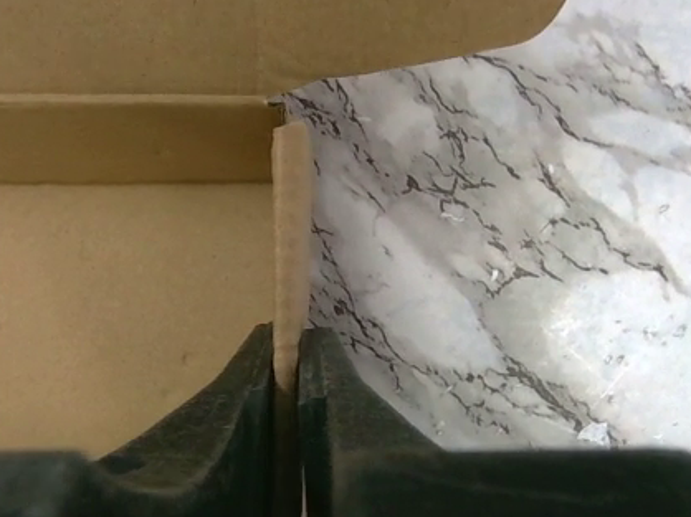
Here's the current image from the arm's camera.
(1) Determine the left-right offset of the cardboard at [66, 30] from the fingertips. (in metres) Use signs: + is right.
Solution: -0.038
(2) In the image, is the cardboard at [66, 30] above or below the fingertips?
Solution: above
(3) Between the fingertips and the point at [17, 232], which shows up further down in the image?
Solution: the fingertips
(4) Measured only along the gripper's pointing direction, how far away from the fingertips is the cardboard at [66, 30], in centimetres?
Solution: 2.5
